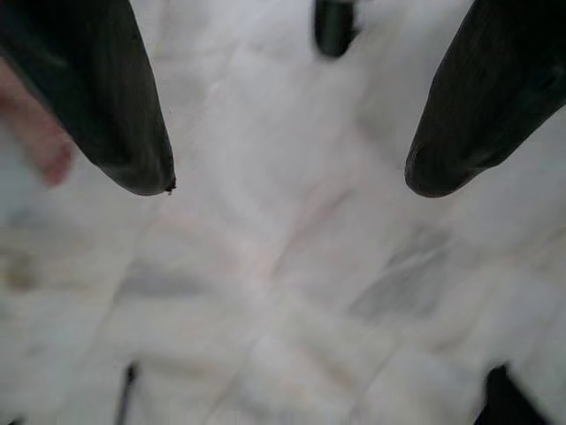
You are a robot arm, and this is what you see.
**How far does the camera sit from pixel (251, 405)? (in centimetres)**
83.3

**how far between pixel (187, 277) and pixel (261, 368)
(in centimetres)**
26.9

**Could you estimate how far pixel (187, 277) is from the camera? (in centimetres)**
77.1

**Which object has the greater depth, pixel (438, 187) or pixel (73, 320)?**
pixel (73, 320)

**In this image, is pixel (311, 303) over 34 cm away from the camera? Answer yes or no.**
Yes.

